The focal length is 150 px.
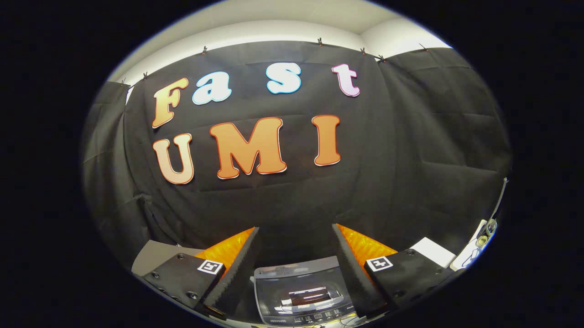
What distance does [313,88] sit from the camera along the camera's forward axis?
2.368ft

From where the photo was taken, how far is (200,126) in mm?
607

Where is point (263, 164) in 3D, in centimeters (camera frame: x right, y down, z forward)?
(-16.0, -3.0, 71.2)

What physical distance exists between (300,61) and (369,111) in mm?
573

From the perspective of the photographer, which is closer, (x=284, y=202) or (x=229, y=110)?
(x=229, y=110)

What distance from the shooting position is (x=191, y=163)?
62.9 cm

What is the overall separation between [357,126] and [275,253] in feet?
3.546

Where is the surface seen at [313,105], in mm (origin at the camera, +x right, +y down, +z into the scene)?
(91, -404, 735)

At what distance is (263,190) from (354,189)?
0.558 metres

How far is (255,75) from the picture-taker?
63.5cm

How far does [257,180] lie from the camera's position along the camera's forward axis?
72.4 centimetres

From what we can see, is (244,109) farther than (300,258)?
No

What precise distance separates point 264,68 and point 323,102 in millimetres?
414

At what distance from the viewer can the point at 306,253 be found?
0.918 meters

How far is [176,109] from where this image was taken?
0.551m

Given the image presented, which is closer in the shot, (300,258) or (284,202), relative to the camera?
(284,202)

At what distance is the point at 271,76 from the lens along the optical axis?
0.658 meters

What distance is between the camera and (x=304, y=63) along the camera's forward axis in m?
0.681

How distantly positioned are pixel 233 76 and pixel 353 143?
2.691 feet

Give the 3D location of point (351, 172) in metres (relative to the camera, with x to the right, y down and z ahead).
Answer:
(0.329, 0.019, 0.861)

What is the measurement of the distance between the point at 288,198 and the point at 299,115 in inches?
19.89
